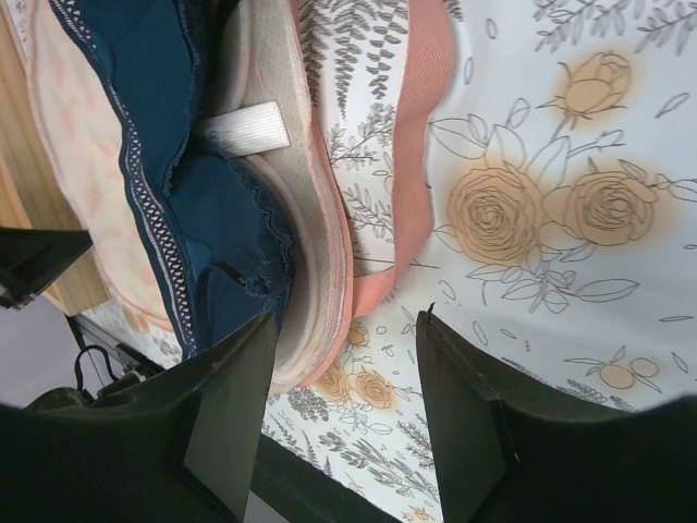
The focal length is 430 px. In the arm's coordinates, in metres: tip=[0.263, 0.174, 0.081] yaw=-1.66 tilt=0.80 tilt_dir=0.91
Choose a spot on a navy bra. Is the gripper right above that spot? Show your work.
Navy bra: pixel (162, 142)
Where the gripper would land: (442, 257)
Gap right in the image ≈ -0.149 m
Gap up in the image ≈ 0.040 m
Image right, in the arm's axes = (cos(yaw), sin(yaw)) = (cos(-1.66), sin(-1.66)) = (-0.089, -0.996)
Image up, in the arm's axes = (-sin(yaw), cos(yaw)) = (0.996, -0.089)
Move = gap right * image right + gap up * image up = -0.149 * (-0.089, -0.996) + 0.040 * (0.996, -0.089) = (0.053, 0.145) m
New position = tip + move = (0.263, 0.174) + (0.053, 0.145) = (0.316, 0.319) m
Distance to move = sqrt(0.053^2 + 0.145^2) = 0.154 m
Lined up (within 0.02 m)? 0.154 >= 0.02, so no
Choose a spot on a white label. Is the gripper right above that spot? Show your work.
White label: pixel (248, 129)
Where the gripper would land: (442, 257)
Gap right in the image ≈ -0.106 m
Gap up in the image ≈ 0.048 m
Image right, in the arm's axes = (cos(yaw), sin(yaw)) = (cos(-1.66), sin(-1.66)) = (-0.089, -0.996)
Image up, in the arm's axes = (-sin(yaw), cos(yaw)) = (0.996, -0.089)
Move = gap right * image right + gap up * image up = -0.106 * (-0.089, -0.996) + 0.048 * (0.996, -0.089) = (0.057, 0.101) m
New position = tip + move = (0.263, 0.174) + (0.057, 0.101) = (0.320, 0.275) m
Distance to move = sqrt(0.057^2 + 0.101^2) = 0.116 m
Lined up (within 0.02 m)? 0.116 >= 0.02, so no
